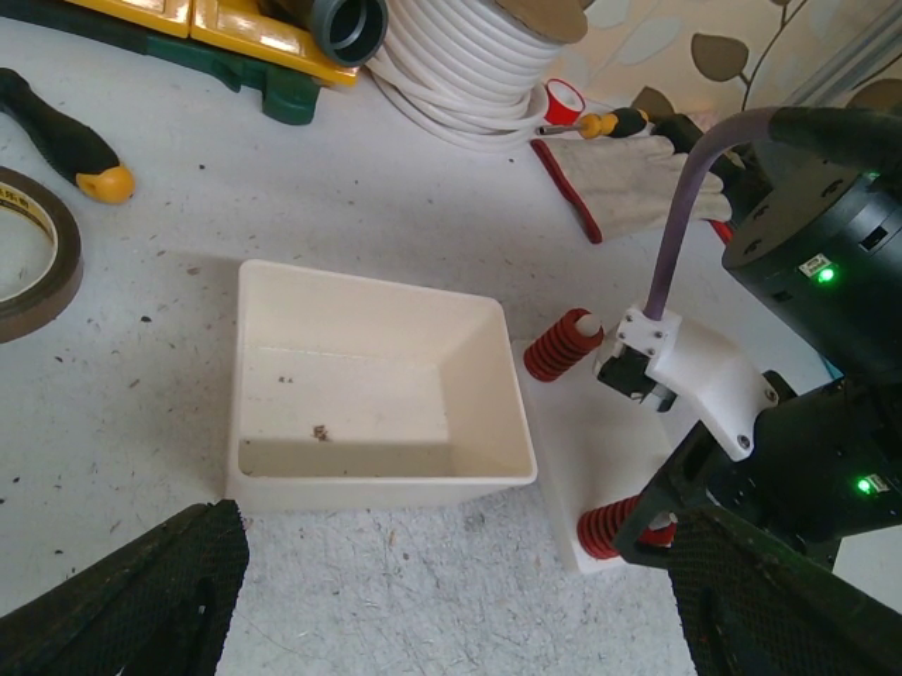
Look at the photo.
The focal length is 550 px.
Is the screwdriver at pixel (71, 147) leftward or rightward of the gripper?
left
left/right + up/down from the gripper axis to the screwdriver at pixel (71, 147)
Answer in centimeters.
left: 21.4 cm, then up: 4.1 cm
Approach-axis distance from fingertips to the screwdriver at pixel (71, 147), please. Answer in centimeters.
23.8 cm
